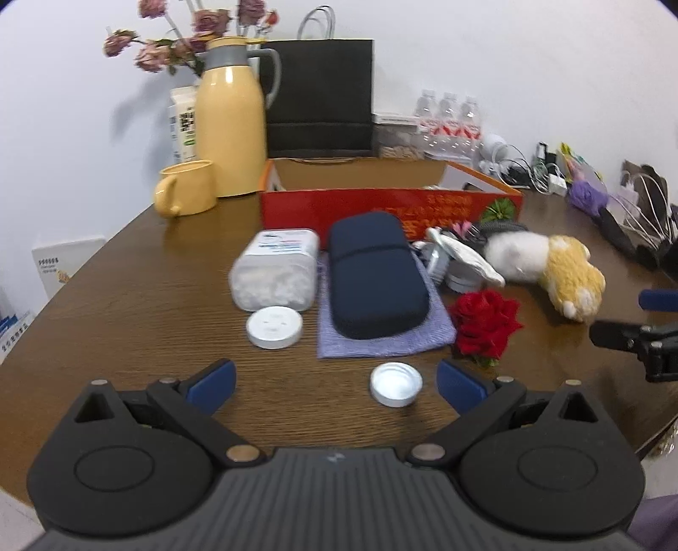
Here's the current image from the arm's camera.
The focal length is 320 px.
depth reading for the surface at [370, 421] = 16.9 cm
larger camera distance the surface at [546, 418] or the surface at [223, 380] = the surface at [223, 380]
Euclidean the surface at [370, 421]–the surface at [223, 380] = 8.9 cm
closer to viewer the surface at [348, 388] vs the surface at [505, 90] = the surface at [348, 388]
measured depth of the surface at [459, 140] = 73.1 cm
